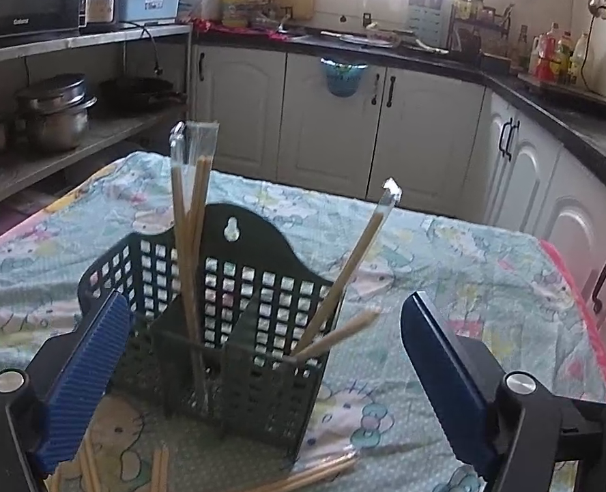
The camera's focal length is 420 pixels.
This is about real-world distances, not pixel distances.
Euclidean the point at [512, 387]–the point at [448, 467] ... 27 centimeters
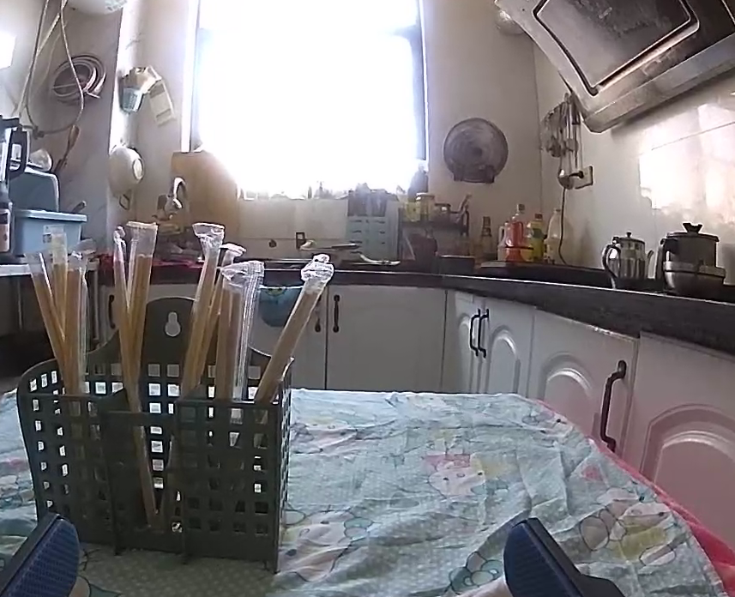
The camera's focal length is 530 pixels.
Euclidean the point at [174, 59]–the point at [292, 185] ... 89 centimeters
